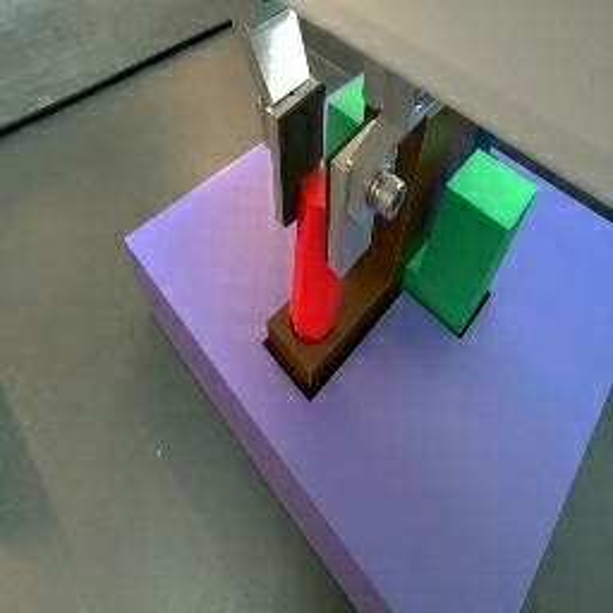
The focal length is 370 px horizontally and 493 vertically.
Which has more distance from the camera: the spot at pixel (22, 405) or the spot at pixel (39, 252)?

spot at pixel (39, 252)

Compare the depth of the spot at pixel (27, 434) and the spot at pixel (468, 276). Which is farther?

spot at pixel (27, 434)

Depth reading at the spot at pixel (513, 286) in centimeters? Digits only.

20.9

